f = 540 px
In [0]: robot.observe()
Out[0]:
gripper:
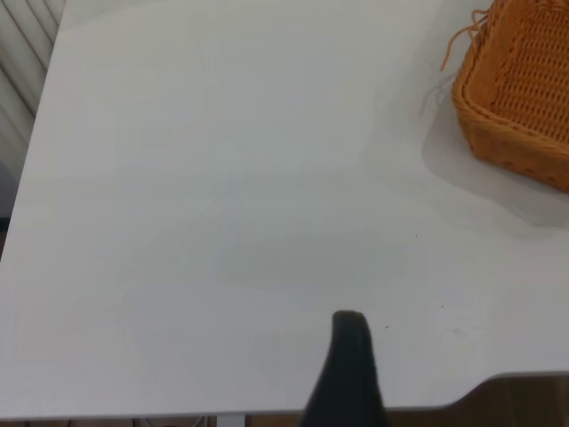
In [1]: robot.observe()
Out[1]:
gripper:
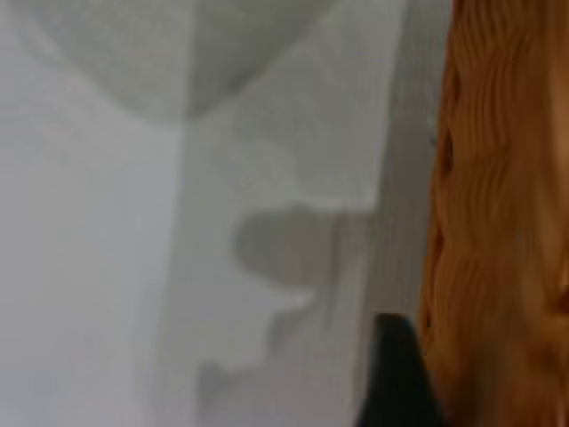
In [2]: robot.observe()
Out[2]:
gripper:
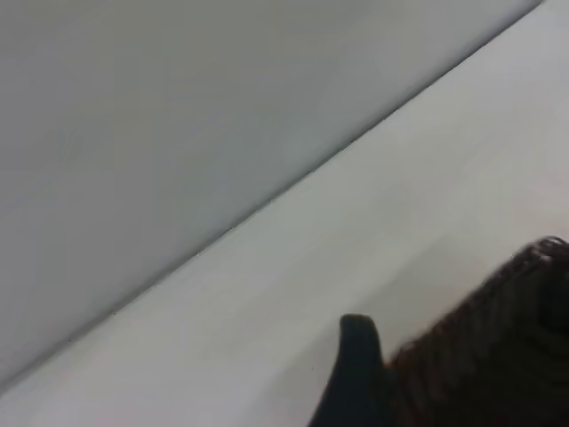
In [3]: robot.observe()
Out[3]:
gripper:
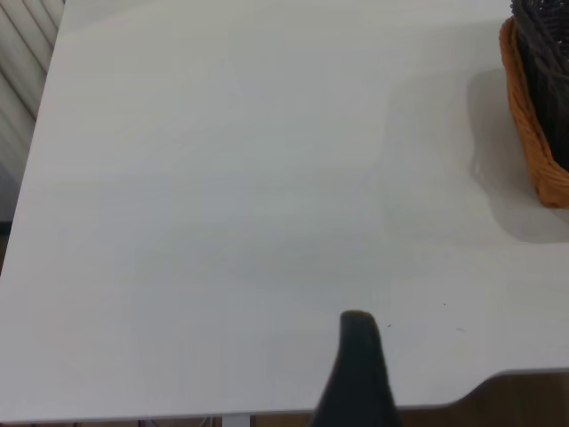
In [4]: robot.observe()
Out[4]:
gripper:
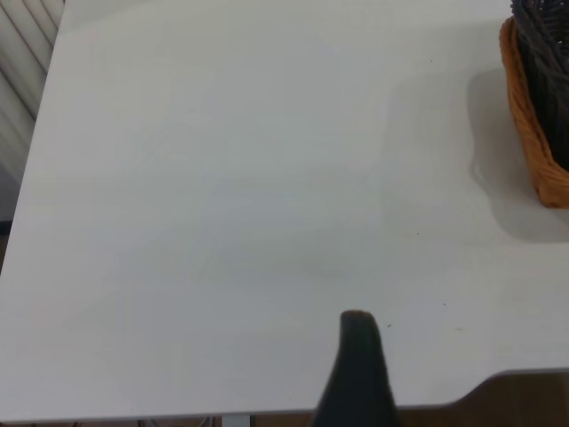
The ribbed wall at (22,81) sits 66cm from the camera.
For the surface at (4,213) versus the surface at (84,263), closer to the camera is the surface at (84,263).
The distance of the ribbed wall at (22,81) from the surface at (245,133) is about 31cm.
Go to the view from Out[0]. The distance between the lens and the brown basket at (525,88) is 55cm.
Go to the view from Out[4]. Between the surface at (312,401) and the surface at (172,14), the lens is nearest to the surface at (312,401).
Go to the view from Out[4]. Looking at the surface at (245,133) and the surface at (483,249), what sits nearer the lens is the surface at (483,249).
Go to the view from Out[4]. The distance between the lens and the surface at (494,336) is 43cm.
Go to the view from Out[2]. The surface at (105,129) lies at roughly 48cm from the camera.
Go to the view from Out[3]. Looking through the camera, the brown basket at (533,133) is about 42cm away.
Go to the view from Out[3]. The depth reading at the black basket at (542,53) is 40cm.
